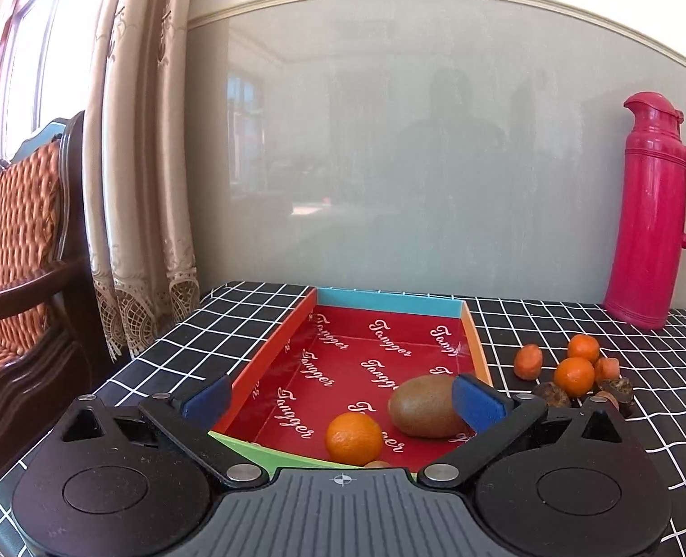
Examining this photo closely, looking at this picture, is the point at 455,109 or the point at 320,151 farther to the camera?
the point at 320,151

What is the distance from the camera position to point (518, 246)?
20.18 inches

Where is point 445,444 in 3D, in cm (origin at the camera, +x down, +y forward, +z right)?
(12.3, 22.2, 7.7)

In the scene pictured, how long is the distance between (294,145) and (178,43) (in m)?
0.308

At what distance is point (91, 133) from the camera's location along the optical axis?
0.423 metres

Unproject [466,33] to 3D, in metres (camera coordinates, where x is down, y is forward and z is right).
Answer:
(-0.412, 0.423, 0.204)

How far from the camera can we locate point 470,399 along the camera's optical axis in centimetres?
11.5

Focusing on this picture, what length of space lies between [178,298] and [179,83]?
0.400 metres

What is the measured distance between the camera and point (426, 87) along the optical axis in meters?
0.471

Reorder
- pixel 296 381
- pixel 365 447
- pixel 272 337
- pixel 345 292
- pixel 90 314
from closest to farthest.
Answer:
pixel 365 447 → pixel 272 337 → pixel 296 381 → pixel 345 292 → pixel 90 314

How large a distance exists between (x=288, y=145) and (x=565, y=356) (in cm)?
52.8

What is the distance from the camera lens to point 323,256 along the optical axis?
59.1cm

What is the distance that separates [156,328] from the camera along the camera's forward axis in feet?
1.828

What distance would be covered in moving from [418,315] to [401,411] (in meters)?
0.152

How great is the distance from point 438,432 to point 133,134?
60.7cm

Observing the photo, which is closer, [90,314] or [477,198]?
[477,198]

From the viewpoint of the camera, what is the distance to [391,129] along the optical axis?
505 mm

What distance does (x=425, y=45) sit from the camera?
447 millimetres

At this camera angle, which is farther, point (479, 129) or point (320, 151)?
point (320, 151)

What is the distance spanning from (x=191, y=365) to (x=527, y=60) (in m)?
0.662

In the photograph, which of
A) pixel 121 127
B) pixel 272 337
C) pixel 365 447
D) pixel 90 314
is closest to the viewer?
pixel 365 447

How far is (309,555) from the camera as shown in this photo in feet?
0.124

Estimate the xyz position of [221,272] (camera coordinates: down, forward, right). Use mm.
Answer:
(-14, 643, -242)
